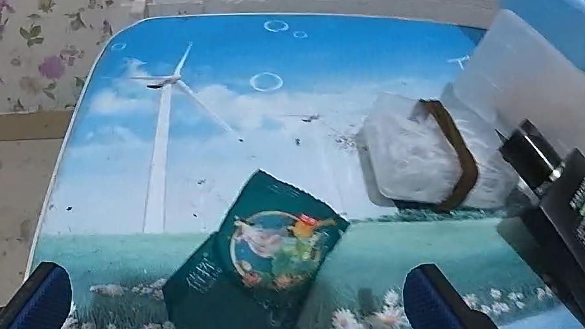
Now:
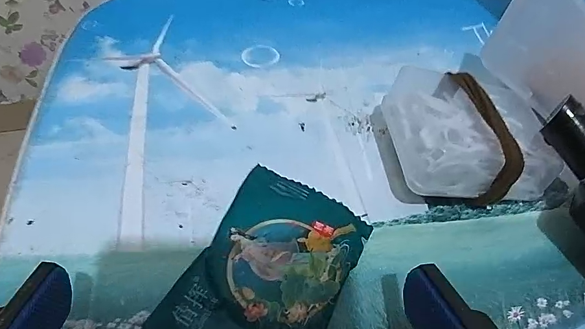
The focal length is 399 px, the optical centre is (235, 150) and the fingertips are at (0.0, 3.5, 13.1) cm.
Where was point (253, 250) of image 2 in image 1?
[251, 234]
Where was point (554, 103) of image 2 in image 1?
[513, 126]
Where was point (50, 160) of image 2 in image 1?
[86, 159]
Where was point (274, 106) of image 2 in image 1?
[275, 124]
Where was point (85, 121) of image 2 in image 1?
[116, 129]
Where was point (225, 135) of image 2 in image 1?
[233, 146]
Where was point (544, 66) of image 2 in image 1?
[508, 95]
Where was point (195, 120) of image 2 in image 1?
[209, 133]
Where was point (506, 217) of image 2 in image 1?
[468, 222]
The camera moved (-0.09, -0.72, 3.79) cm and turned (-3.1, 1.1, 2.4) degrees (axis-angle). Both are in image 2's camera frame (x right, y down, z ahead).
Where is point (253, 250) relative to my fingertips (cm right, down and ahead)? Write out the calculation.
Match in image 1: (251, 234)
Lens distortion: small
Without the rotation = (251, 234) rotated by (3.1, -1.1, -2.4) degrees = (246, 211)
Disparity in y = 211 − 250 = -39 px
Pixels from centre = 211 − 150 = 61 px
Depth = (focal length × move down − pixels from centre × move ahead) ÷ disparity = (399 × (-0.72) − 61 × 3.79) ÷ (-39) = (-287.28 − 231.19) ÷ (-39) = -518.47 ÷ (-39) = 13.3 cm
Right of the camera = (x − centre x) × depth ÷ focal length = (253 − 235) × 13.3 ÷ 399 = 0.6 cm
Down from the camera = (y − centre y) × depth ÷ focal length = (250 − 150) × 13.3 ÷ 399 = 3.3 cm
Offset = (right, down, depth) − fingertips = (0.6, 3.3, 13.3) − (0.0, 3.5, 13.1) = (0.6, -0.2, 0.2) cm
Is that point where the fingertips would close? yes
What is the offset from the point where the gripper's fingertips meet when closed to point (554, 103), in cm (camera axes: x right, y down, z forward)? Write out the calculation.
Match in image 1: (513, 126)
Lens distortion: too large to triangulate
Depth by eye ≈ 15.5 cm
Right of the camera ≈ 16.4 cm
Down from the camera ≈ -2.4 cm
Offset = (right, down, depth) − fingertips = (16.4, -2.4, 15.5) − (0.0, 3.5, 13.1) = (16.4, -5.9, 2.4) cm
Is that point where the fingertips would close? no
